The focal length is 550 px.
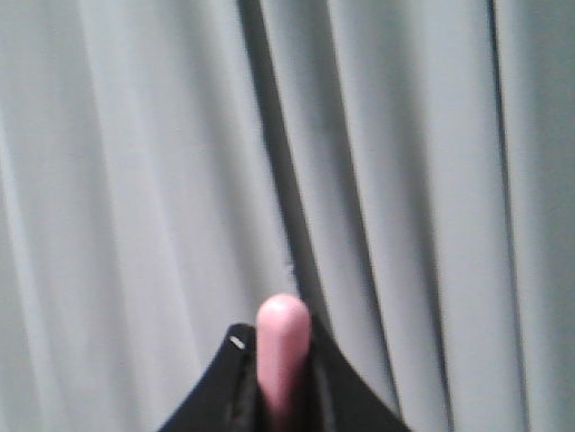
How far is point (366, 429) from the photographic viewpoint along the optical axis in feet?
0.244

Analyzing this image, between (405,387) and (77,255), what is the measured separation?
0.484 meters

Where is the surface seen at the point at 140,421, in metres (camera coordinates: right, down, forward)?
(-0.217, 0.304, 0.812)

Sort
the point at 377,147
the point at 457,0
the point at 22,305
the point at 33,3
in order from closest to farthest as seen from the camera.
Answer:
the point at 457,0
the point at 377,147
the point at 33,3
the point at 22,305

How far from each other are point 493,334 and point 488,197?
146mm

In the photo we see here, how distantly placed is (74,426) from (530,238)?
711mm

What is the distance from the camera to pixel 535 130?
1.814 feet

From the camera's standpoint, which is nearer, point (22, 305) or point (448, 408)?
point (448, 408)

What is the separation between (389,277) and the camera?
624 millimetres

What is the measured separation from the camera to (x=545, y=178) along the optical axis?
22.04 inches

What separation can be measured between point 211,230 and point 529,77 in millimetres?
392

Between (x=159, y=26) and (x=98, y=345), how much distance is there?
1.506 feet

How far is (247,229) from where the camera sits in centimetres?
68.8

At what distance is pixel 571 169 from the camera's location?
1.857 feet

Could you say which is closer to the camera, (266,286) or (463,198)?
(463,198)

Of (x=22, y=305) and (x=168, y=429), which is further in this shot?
(x=22, y=305)

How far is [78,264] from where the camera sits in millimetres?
788

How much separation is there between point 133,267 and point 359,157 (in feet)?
1.207

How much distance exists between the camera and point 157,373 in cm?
78.9

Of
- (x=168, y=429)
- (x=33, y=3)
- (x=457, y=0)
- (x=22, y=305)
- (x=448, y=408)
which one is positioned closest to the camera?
(x=168, y=429)

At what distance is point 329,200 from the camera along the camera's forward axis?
63.2 cm

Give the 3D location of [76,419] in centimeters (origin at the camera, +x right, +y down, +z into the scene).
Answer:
(-32.6, 31.2, 84.2)

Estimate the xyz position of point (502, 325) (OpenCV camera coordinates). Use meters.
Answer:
(0.224, 0.114, 0.589)
